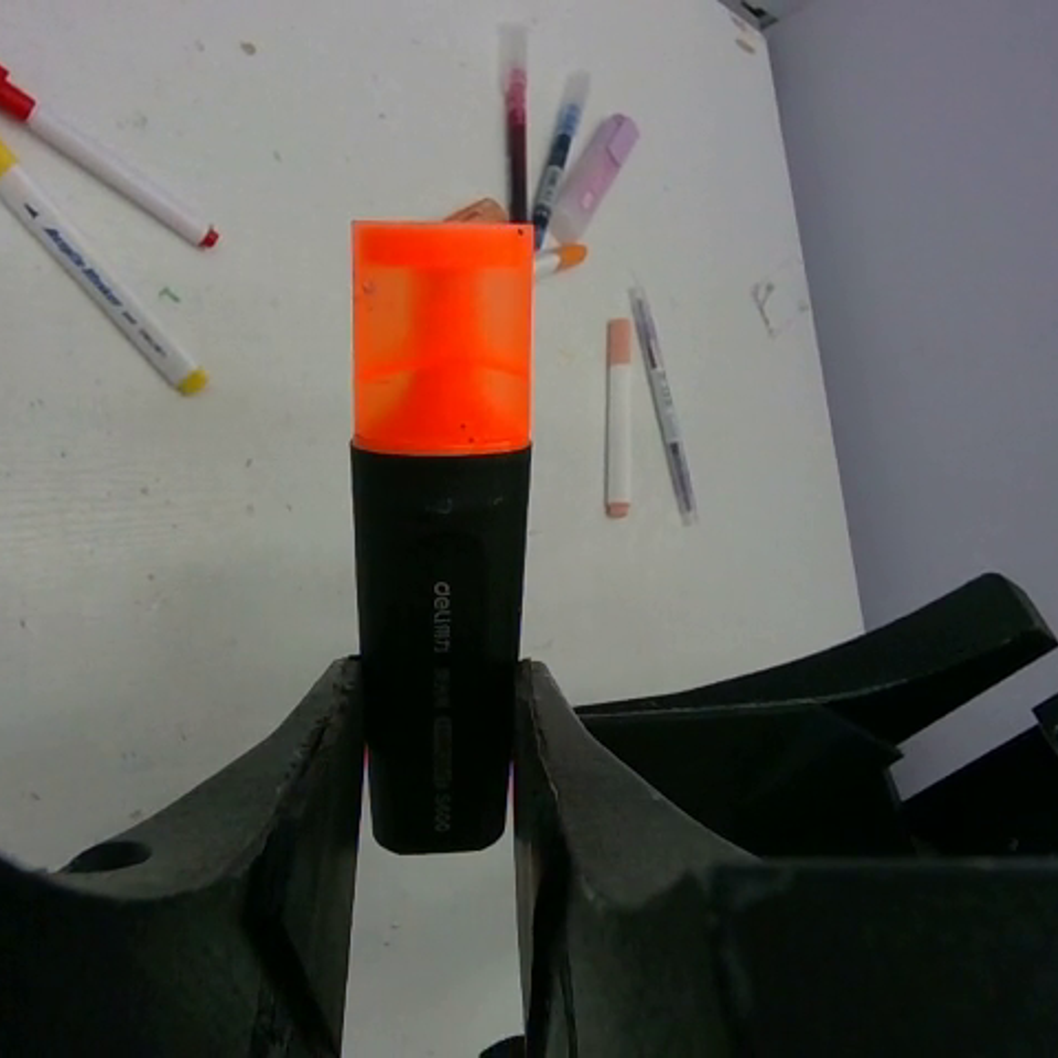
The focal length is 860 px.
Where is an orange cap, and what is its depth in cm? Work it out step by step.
Location: (439, 287)
Endpoints: (443, 223), (443, 452)
Size in pixels = 452 − 223 = 229 px
Actual size ≈ 3.0 cm
Distance from the camera = focal length × actual size / size in pixels = 860 × 3.0 / 229 = 11.3 cm
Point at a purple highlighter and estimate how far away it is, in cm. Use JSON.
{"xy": [602, 159], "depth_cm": 52.9}
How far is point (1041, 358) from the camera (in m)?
0.671
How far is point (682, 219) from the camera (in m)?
0.605
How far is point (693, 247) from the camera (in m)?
0.610
